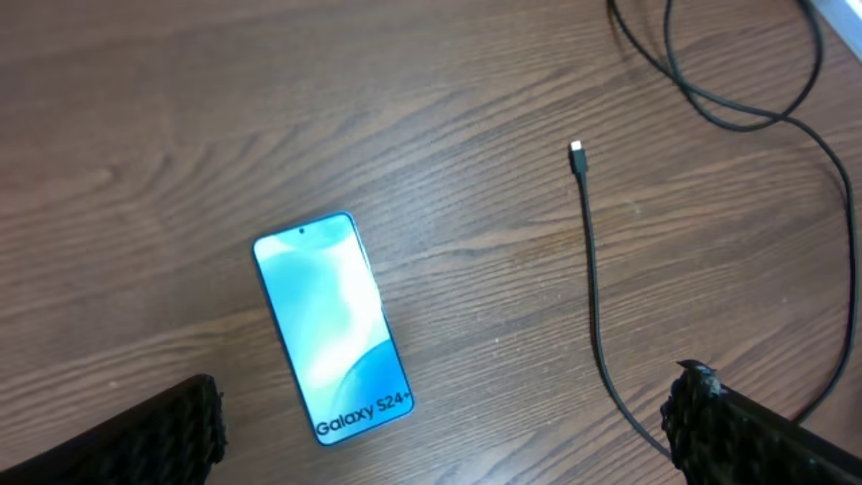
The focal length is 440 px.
**Question:** Measured only along the gripper's pointing direction, how far away from the fingertips is the phone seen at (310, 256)?
**Answer:** 0.210 meters.

**Question:** How far laterally do the gripper fingers have to travel to be aligned with the phone?
**Answer:** Just about 0.088 meters to the left.

